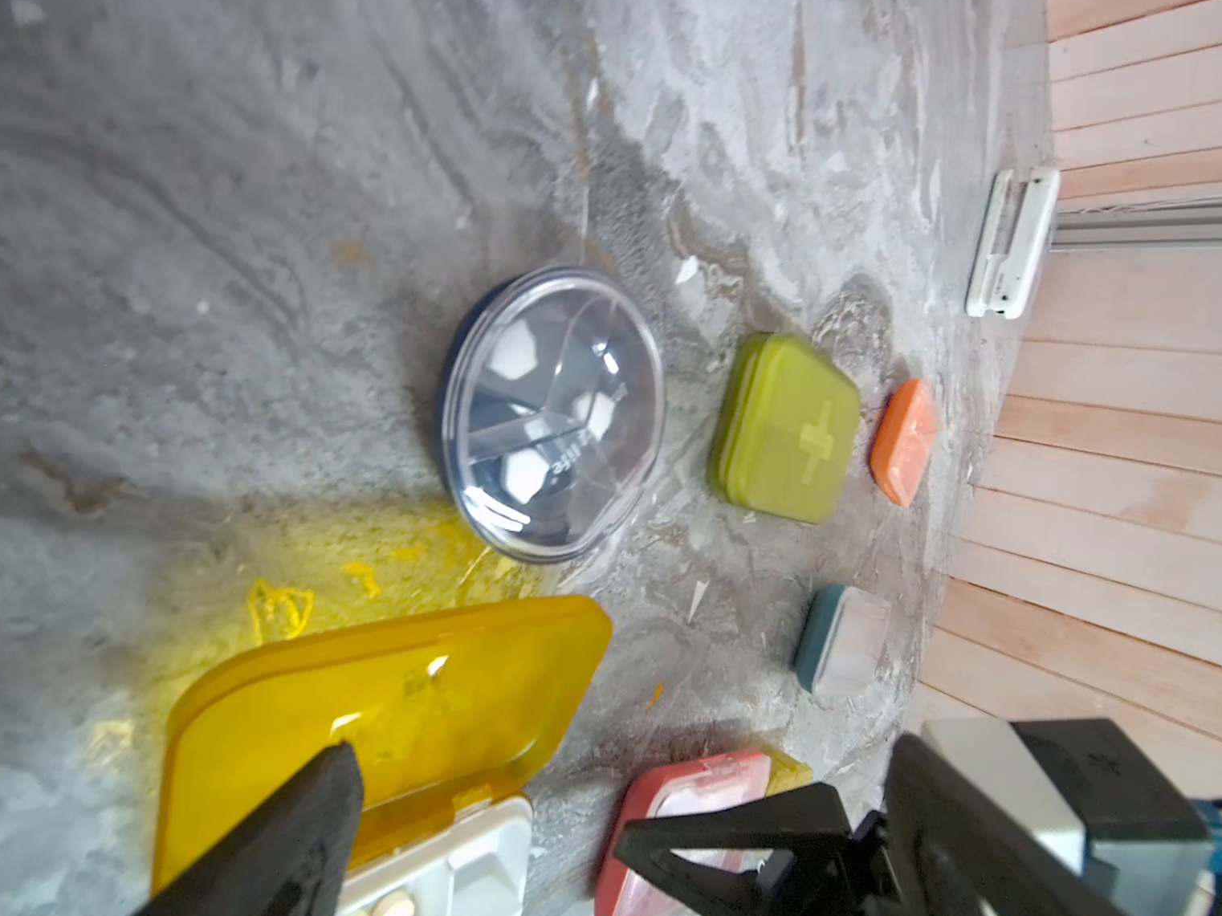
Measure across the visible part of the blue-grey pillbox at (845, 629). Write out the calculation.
Real size ≈ 6.8 cm
Edge pixels: (825, 698), (857, 588)
Apparent size = √((857 - 825)² + (698 - 588)²) = 115 px
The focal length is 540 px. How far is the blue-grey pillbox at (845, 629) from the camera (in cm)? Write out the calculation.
Depth = focal length × real size / apparent size = 540 × 6.8 / 115 = 31.9 cm
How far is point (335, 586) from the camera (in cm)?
12.7
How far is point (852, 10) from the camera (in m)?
0.233
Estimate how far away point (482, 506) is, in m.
0.132
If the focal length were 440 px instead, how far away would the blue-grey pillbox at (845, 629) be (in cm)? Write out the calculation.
Depth = focal length × real size / apparent size = 440 × 6.8 / 115 = 26.0 cm
